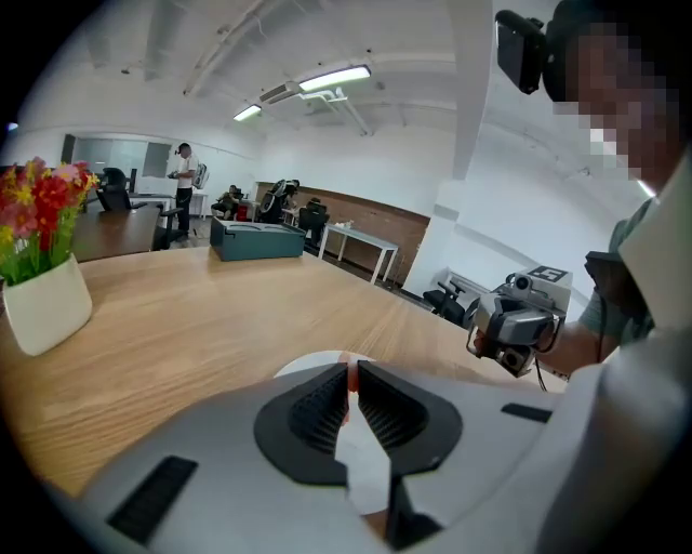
How far from the camera would you say the spot at pixel x=434, y=223 is? Tell me briefly.

2.43 metres from the camera.

what is distance of the spot at pixel x=334, y=318 to the camera
Tell me briefly.

It's roughly 0.27 metres from the lens.

Is the spot at pixel x=213, y=183 less than 2 metres from the camera?

No

